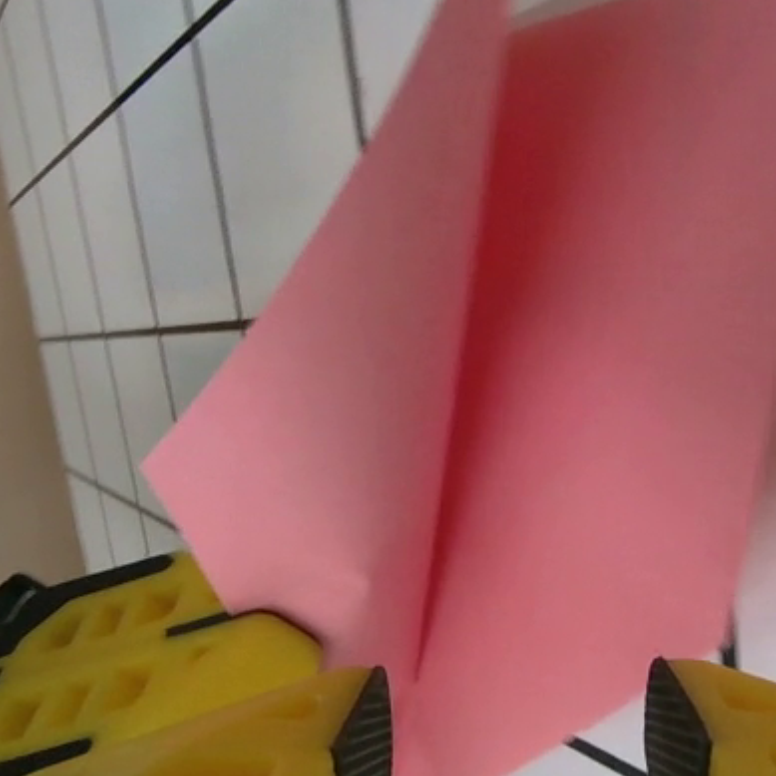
Along the gripper's axis, how far is the thin pink-red paper sheet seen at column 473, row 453 ahead of the jaws?
Approx. 0.079 metres
How far to the left or right of where the gripper is pointing is the thin pink-red paper sheet?
0.008 metres to the left
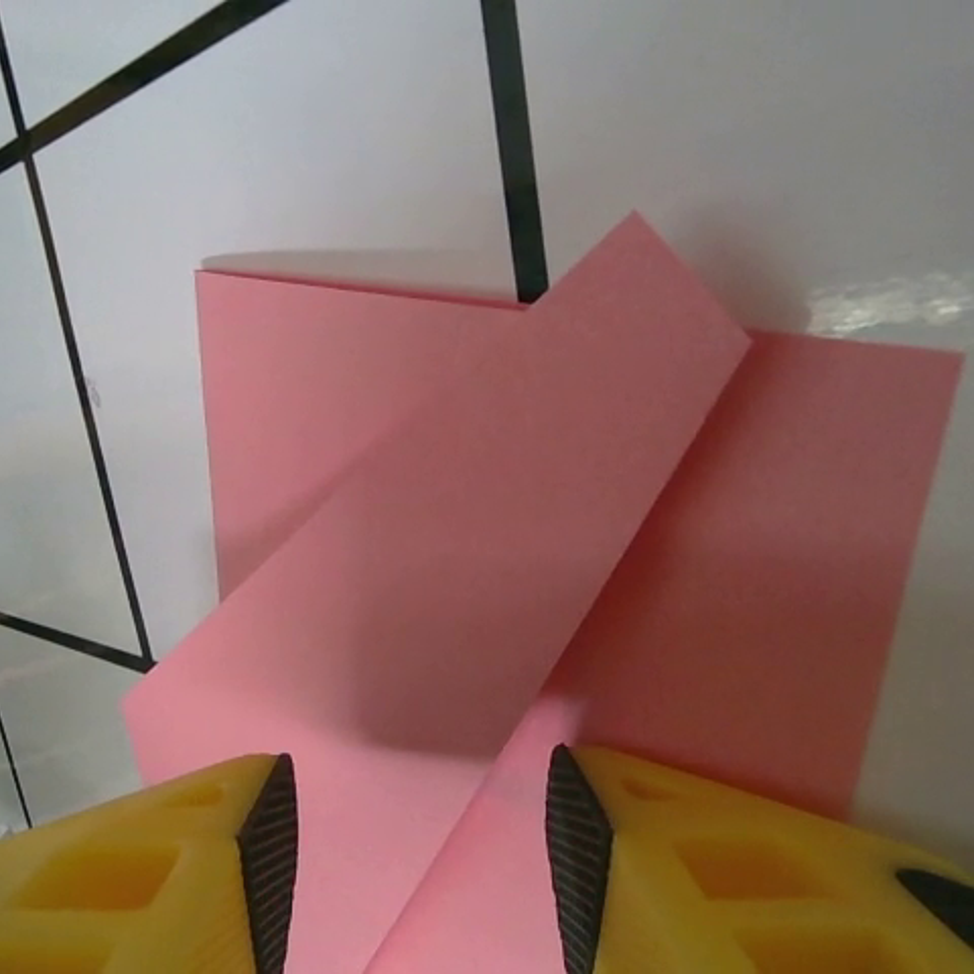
Along the gripper's axis, how far is the pink paper sheet seen at column 386, row 650 ahead of the jaws?
Approx. 0.013 metres
How far to the left or right of where the gripper is pointing is the pink paper sheet seen at column 386, row 650?
0.004 metres to the left
